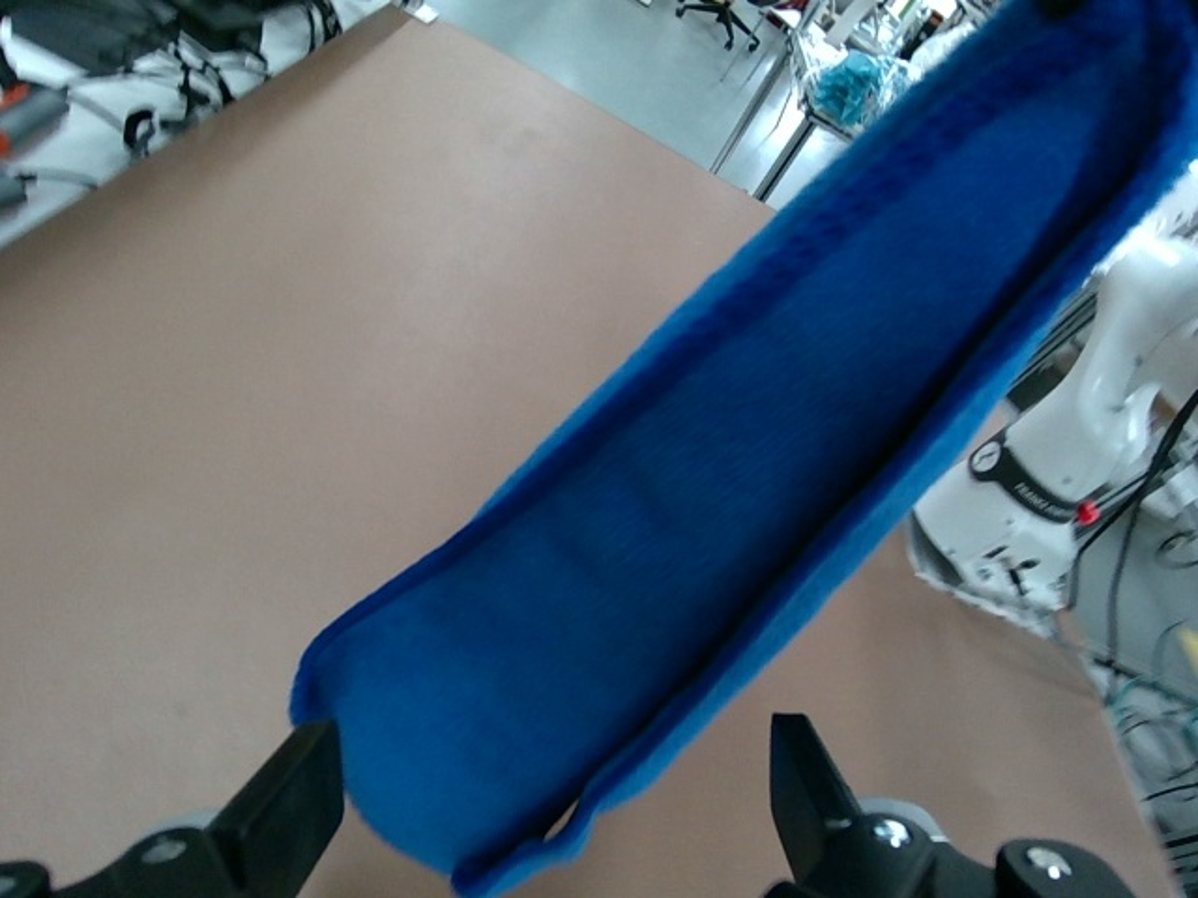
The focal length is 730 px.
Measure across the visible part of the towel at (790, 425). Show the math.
Actual span ≈ 5.4 cm
Edges: (680, 306), (888, 531)
Apparent span = sqrt((888 - 680)^2 + (531 - 306)^2) = 306 px
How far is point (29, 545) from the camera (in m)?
0.452
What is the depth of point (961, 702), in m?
0.744
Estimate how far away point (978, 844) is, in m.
0.634
